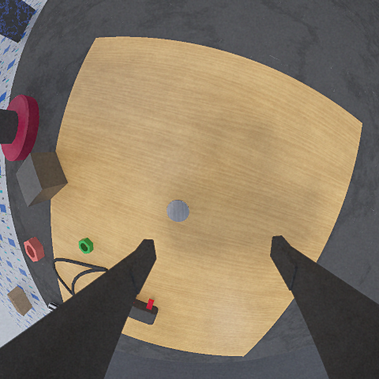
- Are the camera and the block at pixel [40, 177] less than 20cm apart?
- Yes
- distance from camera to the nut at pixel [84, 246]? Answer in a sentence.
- The nut at pixel [84, 246] has a depth from the camera of 17.5cm.
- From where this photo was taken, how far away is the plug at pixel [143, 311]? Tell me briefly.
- The plug at pixel [143, 311] is at a depth of 17.1cm.
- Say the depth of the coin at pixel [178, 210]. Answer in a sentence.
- Relative to the camera, the coin at pixel [178, 210] sits at a depth of 15.7cm.
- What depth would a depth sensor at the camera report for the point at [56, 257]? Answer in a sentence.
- The distance from the camera to the point at [56, 257] comes out to 18.9cm.
